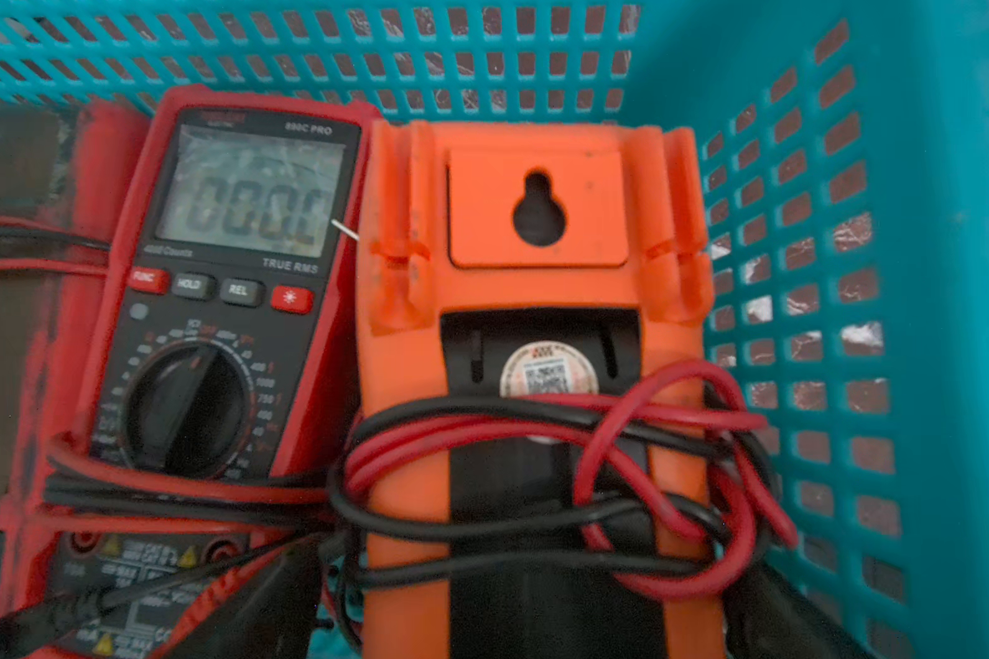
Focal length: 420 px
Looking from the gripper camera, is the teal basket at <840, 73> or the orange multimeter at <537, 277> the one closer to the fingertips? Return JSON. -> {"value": "orange multimeter"}
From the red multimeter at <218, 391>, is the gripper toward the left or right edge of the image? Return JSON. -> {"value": "right"}
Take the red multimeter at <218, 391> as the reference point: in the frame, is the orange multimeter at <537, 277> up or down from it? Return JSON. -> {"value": "up"}
